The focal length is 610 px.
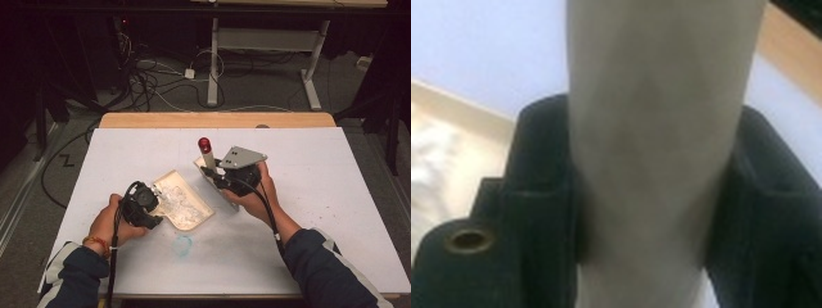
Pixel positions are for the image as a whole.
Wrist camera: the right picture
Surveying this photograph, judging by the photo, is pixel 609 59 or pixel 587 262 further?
pixel 587 262

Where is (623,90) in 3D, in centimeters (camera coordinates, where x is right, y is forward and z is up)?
(0.1, 7.3, 0.8)

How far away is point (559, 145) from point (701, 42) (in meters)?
0.030

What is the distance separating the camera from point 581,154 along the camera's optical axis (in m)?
0.084

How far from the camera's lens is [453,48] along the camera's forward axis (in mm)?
312

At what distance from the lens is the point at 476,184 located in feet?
0.819

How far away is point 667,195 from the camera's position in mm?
83

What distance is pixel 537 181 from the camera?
0.079 m

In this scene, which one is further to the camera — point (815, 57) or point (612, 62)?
point (815, 57)

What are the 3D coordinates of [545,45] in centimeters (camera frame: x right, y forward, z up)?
(-4.0, 33.5, 6.1)

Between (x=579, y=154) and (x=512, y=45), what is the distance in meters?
0.254

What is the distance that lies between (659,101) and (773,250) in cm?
2.5

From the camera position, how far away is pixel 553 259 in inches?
3.10

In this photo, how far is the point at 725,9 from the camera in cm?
6.7

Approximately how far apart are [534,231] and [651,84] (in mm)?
24

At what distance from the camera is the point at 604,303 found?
0.100m

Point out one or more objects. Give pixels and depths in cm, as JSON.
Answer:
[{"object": "pale brush handle", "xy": [667, 76], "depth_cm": 7.0}]

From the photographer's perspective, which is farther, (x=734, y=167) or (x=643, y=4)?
(x=734, y=167)
